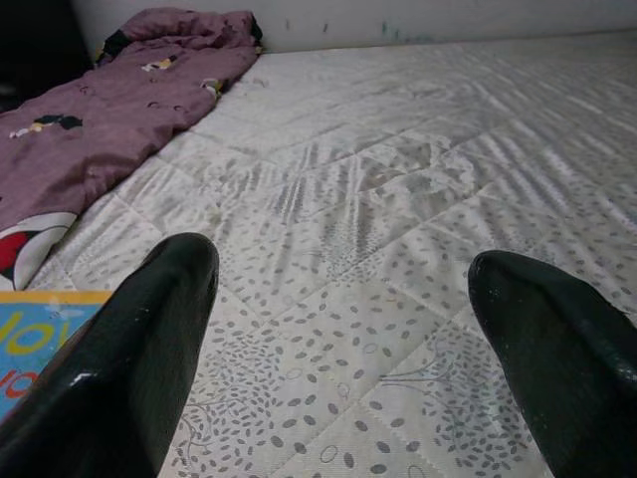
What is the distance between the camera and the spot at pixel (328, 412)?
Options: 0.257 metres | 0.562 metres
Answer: 0.257 metres
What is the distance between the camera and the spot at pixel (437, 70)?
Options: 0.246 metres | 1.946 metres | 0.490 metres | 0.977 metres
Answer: 0.977 metres
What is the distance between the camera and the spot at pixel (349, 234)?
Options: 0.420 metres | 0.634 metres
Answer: 0.420 metres
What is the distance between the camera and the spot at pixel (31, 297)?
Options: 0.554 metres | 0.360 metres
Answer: 0.360 metres
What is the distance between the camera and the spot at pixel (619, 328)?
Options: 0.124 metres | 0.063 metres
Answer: 0.063 metres
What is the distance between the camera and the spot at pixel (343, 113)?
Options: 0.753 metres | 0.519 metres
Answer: 0.753 metres
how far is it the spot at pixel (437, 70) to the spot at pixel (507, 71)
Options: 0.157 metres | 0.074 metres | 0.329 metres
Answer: 0.157 metres
